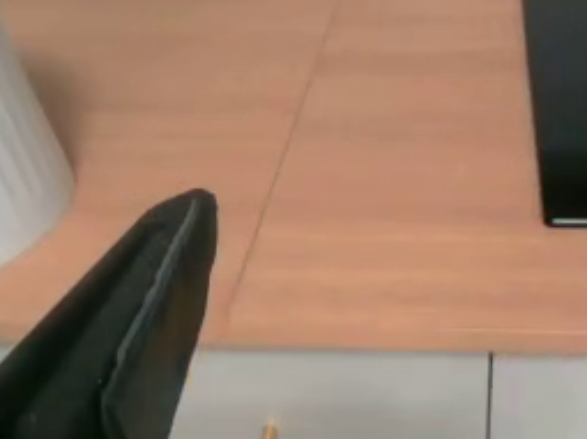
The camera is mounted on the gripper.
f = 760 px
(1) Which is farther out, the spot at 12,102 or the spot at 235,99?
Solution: the spot at 235,99
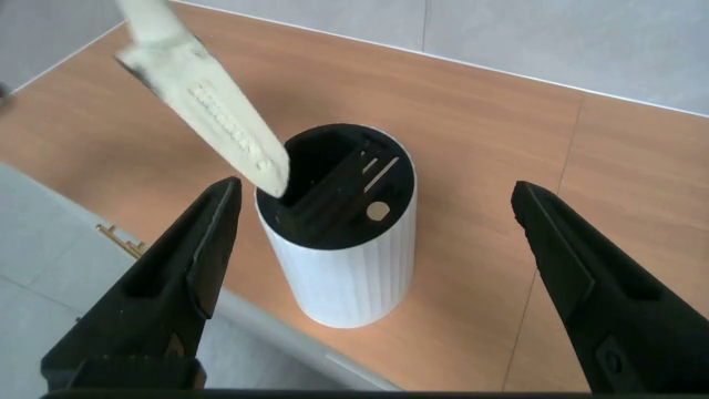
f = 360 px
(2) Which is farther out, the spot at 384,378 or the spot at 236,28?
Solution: the spot at 236,28
